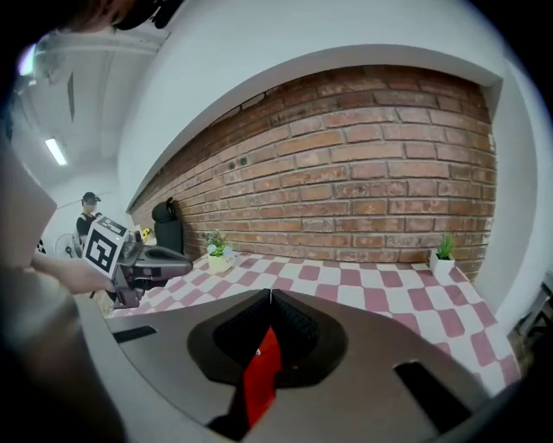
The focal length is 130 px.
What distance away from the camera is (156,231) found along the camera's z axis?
949 millimetres

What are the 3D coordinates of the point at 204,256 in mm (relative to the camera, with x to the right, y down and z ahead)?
(-410, 181, 715)

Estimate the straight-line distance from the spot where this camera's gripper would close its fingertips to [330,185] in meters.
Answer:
0.408

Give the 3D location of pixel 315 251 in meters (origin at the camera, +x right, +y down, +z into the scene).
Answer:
(0.171, 0.102, 0.504)

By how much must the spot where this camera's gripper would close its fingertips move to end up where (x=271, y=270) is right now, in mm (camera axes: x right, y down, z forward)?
(2, 123, 394)

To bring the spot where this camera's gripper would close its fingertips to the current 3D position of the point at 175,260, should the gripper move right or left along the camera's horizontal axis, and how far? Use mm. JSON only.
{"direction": "left", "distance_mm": 176}

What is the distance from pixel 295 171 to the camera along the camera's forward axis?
1.462ft

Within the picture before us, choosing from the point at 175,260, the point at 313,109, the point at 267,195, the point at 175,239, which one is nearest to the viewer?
the point at 175,260

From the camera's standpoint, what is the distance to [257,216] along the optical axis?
0.583 meters

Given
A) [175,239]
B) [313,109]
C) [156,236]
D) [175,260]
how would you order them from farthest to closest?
[156,236], [175,239], [313,109], [175,260]

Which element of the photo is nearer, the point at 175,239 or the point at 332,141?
the point at 332,141

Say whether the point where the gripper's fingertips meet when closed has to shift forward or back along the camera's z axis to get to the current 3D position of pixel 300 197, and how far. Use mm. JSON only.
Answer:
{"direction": "forward", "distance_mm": 363}

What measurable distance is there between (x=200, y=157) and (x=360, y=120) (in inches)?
30.07

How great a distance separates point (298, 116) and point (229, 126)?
323 millimetres

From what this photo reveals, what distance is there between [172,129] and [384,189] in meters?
0.973

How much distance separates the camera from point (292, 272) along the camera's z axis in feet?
1.525

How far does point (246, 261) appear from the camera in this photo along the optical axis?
1.951 ft

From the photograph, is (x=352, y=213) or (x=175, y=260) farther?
(x=352, y=213)

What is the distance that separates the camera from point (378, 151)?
0.303 meters

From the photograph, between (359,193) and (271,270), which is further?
(271,270)

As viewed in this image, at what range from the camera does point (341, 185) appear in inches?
15.35

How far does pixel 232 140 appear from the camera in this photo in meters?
0.514

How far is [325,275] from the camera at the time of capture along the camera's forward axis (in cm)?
41.4

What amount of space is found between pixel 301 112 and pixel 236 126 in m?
0.293

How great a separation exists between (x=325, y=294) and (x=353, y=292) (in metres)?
0.084

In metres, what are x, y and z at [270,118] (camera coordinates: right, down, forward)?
(-0.012, -0.413, 0.414)

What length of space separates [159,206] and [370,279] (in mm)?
1359
